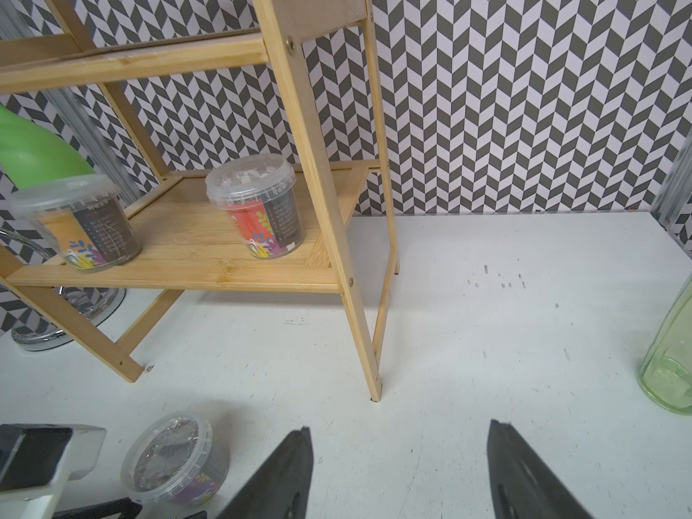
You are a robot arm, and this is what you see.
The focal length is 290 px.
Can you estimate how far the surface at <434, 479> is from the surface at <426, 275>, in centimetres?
27.5
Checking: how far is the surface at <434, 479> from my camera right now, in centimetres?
26.1
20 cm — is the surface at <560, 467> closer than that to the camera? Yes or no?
No.
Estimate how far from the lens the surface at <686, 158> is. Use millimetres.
434
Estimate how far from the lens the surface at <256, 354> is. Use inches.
16.2
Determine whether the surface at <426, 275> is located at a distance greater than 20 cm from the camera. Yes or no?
Yes.
